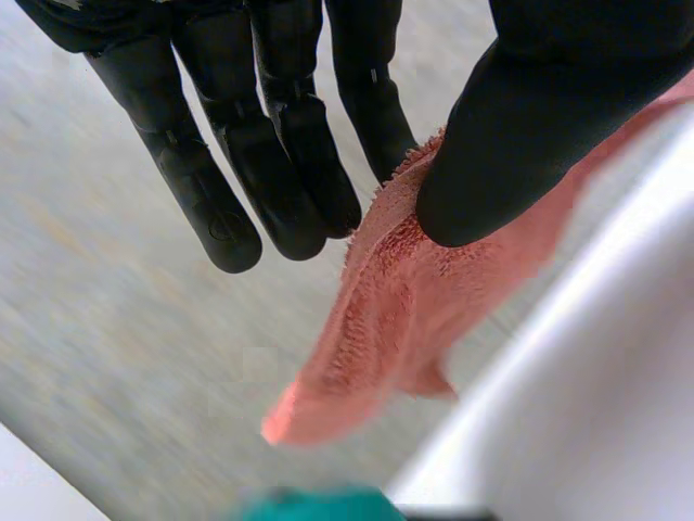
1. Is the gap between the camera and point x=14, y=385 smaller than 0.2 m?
No.
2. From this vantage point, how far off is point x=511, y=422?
Approximately 0.508 m.
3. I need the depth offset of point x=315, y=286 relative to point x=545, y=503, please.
Approximately 0.244 m.
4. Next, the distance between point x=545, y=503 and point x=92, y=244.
Approximately 0.616 m.
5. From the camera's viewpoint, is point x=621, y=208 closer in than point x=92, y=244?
No.
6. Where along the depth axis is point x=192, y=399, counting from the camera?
Approximately 0.587 m.
